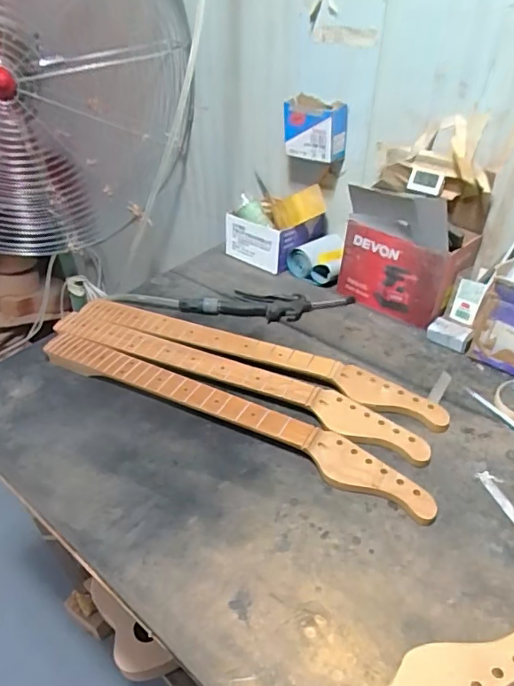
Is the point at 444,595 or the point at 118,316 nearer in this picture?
the point at 444,595

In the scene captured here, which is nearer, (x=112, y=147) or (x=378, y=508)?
(x=378, y=508)

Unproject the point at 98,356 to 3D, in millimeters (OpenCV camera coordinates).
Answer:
(-258, 27, 800)

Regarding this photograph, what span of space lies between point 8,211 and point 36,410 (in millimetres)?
681

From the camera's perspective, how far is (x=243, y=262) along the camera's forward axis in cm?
108.5

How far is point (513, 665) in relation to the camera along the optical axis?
1.318ft

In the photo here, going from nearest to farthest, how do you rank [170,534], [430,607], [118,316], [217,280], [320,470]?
[430,607]
[170,534]
[320,470]
[118,316]
[217,280]

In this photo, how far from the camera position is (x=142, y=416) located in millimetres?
731

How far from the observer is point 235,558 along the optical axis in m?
0.55

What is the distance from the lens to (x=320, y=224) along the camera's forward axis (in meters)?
1.08

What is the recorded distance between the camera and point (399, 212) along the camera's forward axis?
83.7cm

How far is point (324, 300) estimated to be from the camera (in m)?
0.97

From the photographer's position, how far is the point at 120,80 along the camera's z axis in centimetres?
107.6

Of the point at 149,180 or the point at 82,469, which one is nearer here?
the point at 82,469

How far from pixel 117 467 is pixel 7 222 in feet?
2.76

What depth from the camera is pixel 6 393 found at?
75.9cm

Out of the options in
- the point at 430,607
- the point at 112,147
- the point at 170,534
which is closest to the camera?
the point at 430,607

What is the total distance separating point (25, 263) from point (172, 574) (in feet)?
5.04

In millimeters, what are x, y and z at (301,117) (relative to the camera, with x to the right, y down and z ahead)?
(78, -392, 964)

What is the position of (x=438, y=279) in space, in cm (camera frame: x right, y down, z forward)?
(30.0, -9.8, 85.1)

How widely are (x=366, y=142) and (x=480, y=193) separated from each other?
0.805ft

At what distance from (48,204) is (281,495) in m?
0.95

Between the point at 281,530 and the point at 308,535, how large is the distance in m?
0.03
